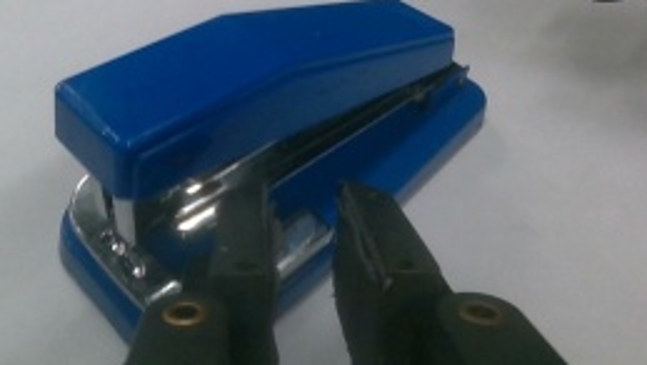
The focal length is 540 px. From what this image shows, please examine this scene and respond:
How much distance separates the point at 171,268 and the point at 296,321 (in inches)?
1.59

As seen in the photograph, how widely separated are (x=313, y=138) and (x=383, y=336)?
0.068 meters

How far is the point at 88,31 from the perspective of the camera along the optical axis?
19.4 cm

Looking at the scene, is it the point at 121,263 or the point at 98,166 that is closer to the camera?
the point at 98,166

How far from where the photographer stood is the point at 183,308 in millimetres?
69

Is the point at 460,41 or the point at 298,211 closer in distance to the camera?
the point at 298,211

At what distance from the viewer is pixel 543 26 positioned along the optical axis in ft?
0.783

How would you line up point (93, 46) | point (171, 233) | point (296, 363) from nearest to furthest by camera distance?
point (171, 233) → point (296, 363) → point (93, 46)

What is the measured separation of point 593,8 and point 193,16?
17.3 centimetres

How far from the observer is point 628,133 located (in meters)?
0.200

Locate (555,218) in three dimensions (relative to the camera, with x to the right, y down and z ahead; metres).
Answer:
(0.067, 0.011, 0.168)

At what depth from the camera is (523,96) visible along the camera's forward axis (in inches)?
8.07

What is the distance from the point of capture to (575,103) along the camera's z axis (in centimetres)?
20.7

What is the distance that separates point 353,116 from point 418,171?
28 millimetres

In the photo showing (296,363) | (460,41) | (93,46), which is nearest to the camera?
(296,363)

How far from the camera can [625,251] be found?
0.538ft

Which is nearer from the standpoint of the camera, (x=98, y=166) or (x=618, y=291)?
(x=98, y=166)

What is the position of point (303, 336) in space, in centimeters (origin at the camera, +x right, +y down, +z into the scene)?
(-0.5, 3.7, 12.9)

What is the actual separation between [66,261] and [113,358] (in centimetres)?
2.7

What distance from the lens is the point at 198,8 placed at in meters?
0.213

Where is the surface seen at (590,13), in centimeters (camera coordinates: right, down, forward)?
(11.3, -7.2, 25.1)

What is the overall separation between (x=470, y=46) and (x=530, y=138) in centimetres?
5.1

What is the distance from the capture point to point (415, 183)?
162 millimetres
